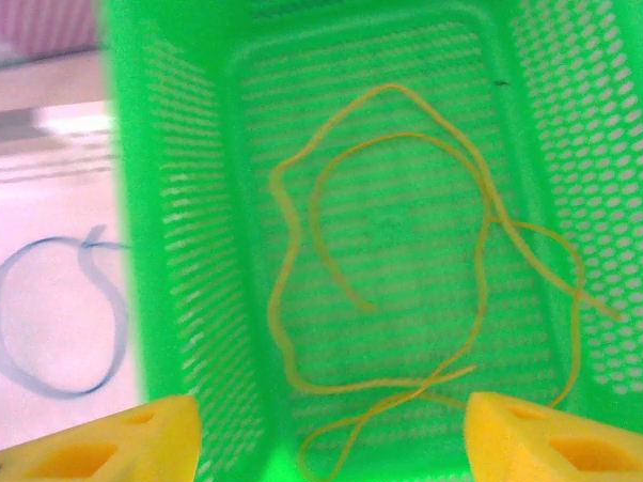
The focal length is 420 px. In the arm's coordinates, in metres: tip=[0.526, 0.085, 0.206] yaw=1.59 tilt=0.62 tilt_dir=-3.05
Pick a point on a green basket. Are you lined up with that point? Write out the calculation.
Green basket: pixel (555, 84)
Where the gripper would land if lowered straight down: (344, 356)
Error right in the image ≈ 0.131 m
Error up in the image ≈ 0.160 m
Image right, in the arm's axes = (cos(yaw), sin(yaw)) = (cos(1.59), sin(1.59)) = (-0.019, 1.000)
Image up, in the arm's axes = (-sin(yaw), cos(yaw)) = (-1.000, -0.019)
Move = error right × image right + error up × image up = 0.131 × (-0.019, 1.000) + 0.160 × (-1.000, -0.019) = (-0.162, 0.128) m
Target = tip + move = (0.526, 0.085) + (-0.162, 0.128) = (0.364, 0.213) m
Length of the move = √((-0.162)² + 0.128²) = 0.206 m
Lined up (within 0.02 m)? 0.206 ≥ 0.02, so no
